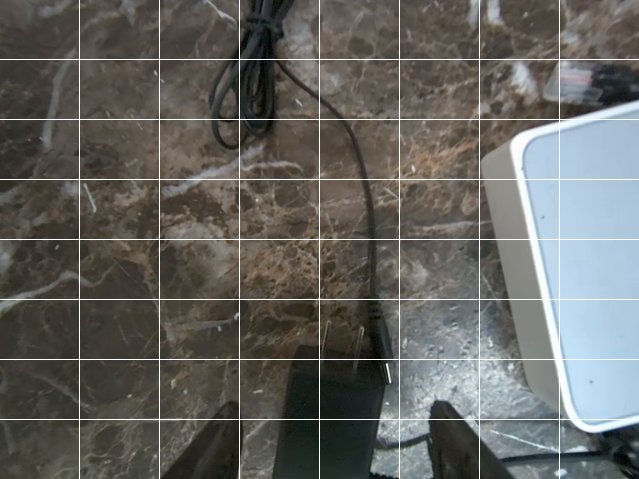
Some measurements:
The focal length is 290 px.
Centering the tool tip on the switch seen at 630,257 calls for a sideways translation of 10.4 cm to the right.
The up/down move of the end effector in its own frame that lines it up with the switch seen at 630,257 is 4.3 cm up.
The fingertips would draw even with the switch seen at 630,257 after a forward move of 2.6 cm.
